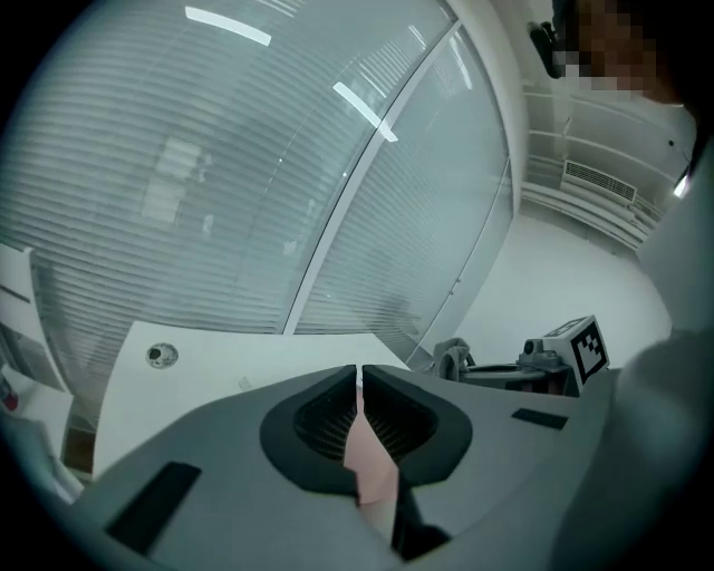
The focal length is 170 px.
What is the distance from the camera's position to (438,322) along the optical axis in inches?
51.11

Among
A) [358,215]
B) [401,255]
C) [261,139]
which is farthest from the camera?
[401,255]

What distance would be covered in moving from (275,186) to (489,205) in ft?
4.464

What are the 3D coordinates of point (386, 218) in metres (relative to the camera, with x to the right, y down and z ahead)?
(0.091, -0.213, 0.511)

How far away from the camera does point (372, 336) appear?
2.274 feet

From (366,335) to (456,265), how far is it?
785 mm

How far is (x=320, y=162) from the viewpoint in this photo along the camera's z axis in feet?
1.070

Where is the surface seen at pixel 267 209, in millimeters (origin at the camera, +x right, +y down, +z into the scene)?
(-192, -161, 314)

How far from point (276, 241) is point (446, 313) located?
4.581ft

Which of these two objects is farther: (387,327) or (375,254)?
(387,327)

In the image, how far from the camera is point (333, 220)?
0.398 meters

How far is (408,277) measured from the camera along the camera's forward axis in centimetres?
74.0

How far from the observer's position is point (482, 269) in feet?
4.894

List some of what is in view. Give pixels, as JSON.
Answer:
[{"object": "pink plate", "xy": [370, 468]}]

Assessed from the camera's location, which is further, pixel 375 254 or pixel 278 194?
pixel 375 254

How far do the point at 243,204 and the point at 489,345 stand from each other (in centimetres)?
250.1

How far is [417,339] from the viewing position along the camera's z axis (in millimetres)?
1193

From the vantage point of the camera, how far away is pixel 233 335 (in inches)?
13.72
